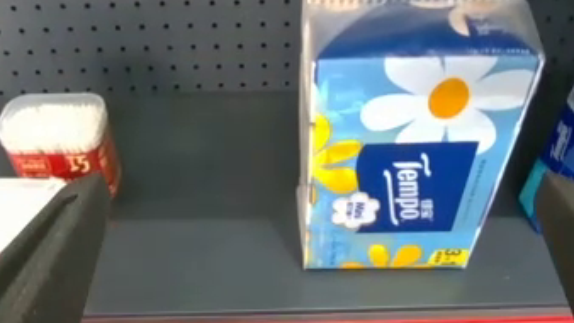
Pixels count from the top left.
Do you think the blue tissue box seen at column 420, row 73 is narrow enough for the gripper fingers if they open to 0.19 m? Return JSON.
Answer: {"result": true}
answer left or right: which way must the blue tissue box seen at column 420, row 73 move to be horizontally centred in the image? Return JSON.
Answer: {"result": "left"}
